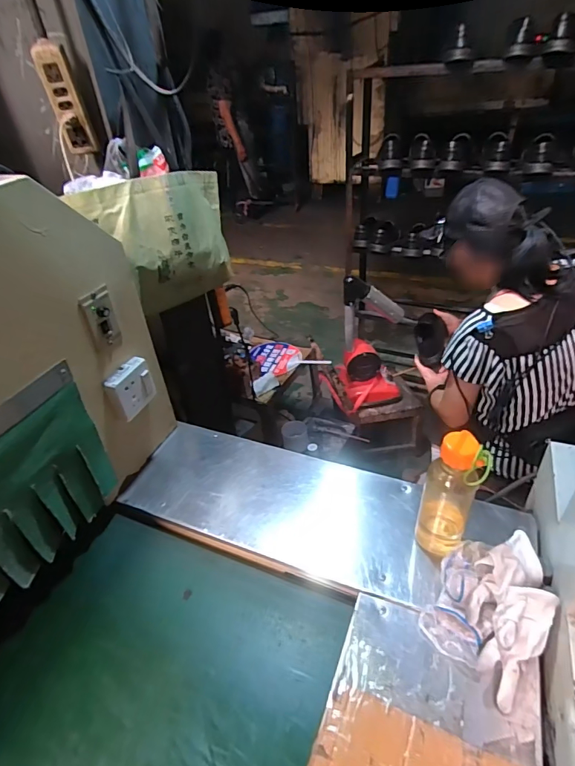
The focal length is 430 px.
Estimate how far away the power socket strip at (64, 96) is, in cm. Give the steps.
Edges: (41, 38), (85, 154)
Physical span: about 22.8 cm
Apparent span = sqrt((85 - 41)^2 + (154 - 38)^2) = 124 px
Distance from the camera = focal length * physical span / apparent span = 430 * 22.8 / 124 = 79.1 cm
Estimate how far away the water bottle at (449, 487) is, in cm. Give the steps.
Edges: (473, 435), (425, 552)
Physical span: about 18.4 cm
Apparent span = sqrt((473 - 425)^2 + (552 - 435)^2) = 126 px
Distance from the camera = focal length * physical span / apparent span = 430 * 18.4 / 126 = 62.8 cm
